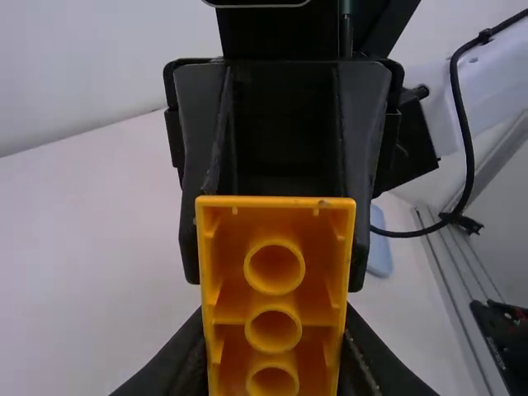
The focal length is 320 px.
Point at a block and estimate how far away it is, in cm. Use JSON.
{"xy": [275, 296], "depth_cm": 7.9}
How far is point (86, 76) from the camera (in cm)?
48.3
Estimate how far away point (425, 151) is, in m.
0.22
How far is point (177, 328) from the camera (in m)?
0.31
